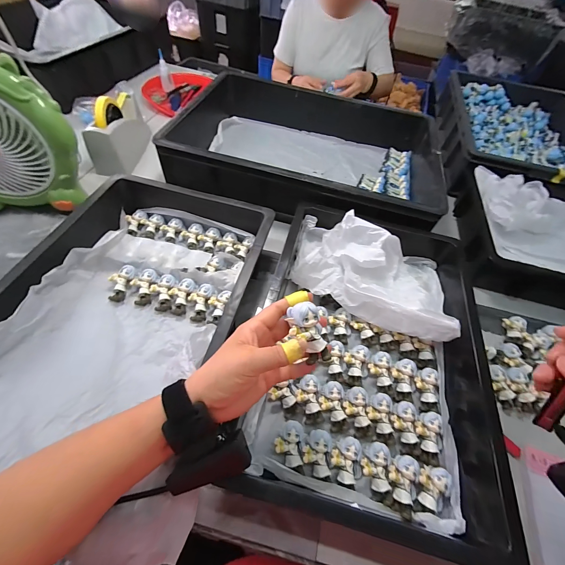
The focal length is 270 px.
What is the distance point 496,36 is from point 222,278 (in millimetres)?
1968

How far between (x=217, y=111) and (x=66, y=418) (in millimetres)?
797

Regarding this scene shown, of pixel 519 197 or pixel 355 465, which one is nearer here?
pixel 355 465

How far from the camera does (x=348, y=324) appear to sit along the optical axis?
0.451 meters

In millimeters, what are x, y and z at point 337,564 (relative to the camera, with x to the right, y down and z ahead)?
(60, 312, 297)

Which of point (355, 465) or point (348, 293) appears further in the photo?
point (348, 293)

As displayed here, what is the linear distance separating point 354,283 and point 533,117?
0.962 metres

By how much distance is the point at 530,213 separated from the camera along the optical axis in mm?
571

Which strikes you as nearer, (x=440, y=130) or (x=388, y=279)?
(x=388, y=279)

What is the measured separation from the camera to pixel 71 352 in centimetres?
38.0

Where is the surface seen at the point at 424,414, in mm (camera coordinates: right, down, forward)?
(199, 185, 376)

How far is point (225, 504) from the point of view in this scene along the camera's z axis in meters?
0.323

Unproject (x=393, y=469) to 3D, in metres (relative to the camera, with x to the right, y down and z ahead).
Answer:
(0.136, 0.230, 0.330)

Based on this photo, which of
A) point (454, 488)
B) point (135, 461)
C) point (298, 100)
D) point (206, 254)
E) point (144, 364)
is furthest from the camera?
point (298, 100)

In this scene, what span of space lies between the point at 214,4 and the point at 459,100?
1947 millimetres

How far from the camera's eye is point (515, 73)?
1.428 metres

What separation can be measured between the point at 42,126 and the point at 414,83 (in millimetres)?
2254

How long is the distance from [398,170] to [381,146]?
10.9 cm

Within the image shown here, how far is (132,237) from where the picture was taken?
48.9 cm

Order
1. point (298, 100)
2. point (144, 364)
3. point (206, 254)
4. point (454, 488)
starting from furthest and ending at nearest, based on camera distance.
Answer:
point (298, 100) > point (206, 254) > point (144, 364) > point (454, 488)

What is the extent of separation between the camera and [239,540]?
0.311 meters

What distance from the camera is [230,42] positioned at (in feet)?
6.480

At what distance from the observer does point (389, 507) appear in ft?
1.023
